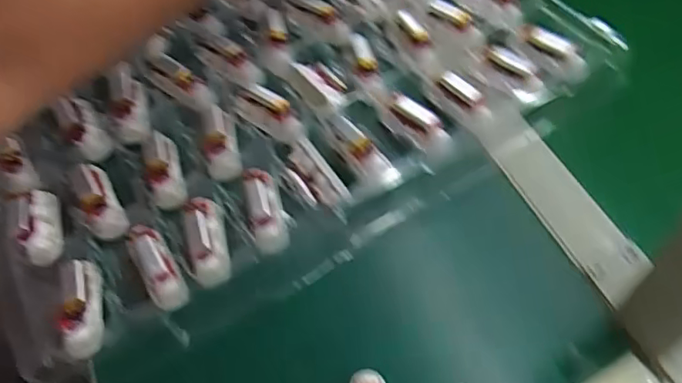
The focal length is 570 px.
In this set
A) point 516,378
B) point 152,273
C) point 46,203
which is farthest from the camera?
point 516,378

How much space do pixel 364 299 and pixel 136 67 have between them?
0.862 feet

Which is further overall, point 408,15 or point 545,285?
point 408,15

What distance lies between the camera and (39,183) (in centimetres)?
41.3

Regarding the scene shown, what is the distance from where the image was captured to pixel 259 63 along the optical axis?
461mm

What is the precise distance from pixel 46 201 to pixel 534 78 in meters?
0.365

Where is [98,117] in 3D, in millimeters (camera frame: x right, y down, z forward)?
(-189, -57, 446)

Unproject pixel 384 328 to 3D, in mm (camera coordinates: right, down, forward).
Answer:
(34, 106, 440)

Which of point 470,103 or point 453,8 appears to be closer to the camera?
point 470,103

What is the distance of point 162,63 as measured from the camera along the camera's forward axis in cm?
46.0

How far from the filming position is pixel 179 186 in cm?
39.9

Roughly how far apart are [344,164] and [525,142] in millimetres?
135

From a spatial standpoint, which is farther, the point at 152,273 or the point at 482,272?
the point at 482,272

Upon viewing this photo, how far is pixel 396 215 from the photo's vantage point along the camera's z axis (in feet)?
1.290

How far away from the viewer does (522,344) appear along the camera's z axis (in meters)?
0.435

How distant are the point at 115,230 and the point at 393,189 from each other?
19.0 centimetres

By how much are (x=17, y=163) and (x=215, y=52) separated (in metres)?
0.169

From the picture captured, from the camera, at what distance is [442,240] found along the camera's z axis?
0.410 m

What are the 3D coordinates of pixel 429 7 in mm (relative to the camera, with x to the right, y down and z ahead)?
(74, -154, 478)

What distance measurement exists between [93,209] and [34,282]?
60mm

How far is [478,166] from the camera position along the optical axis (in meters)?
0.400

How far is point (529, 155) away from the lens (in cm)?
41.7

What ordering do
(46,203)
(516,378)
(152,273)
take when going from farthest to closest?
(516,378) → (46,203) → (152,273)
